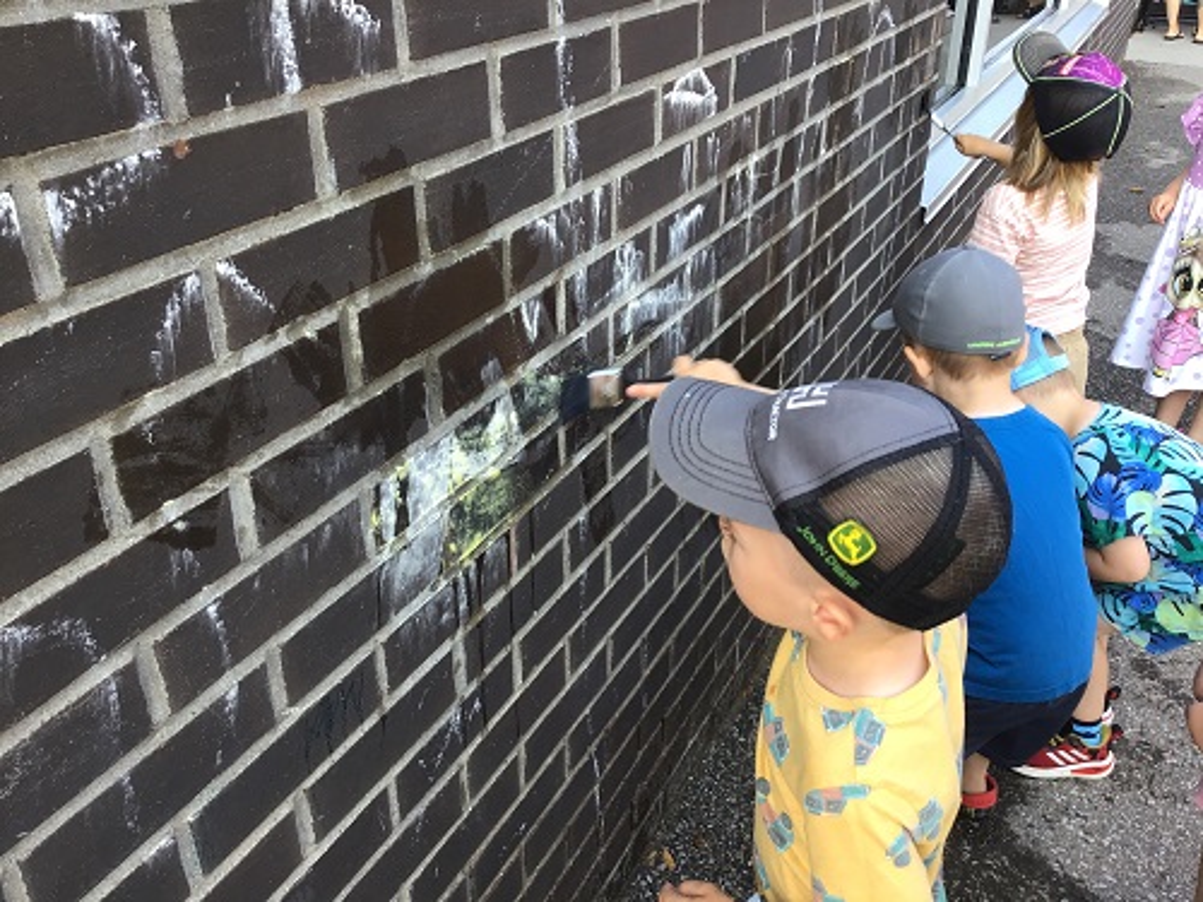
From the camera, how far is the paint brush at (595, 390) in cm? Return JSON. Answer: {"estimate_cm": 143.0}
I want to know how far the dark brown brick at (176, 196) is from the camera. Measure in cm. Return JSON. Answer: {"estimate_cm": 102.7}
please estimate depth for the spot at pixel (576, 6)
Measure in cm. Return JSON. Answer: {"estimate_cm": 129.2}
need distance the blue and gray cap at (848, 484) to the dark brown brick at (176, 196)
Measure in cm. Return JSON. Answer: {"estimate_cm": 48.1}
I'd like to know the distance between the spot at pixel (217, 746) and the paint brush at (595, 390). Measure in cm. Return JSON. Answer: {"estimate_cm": 46.5}
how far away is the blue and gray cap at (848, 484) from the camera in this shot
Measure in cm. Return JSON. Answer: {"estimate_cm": 117.8}
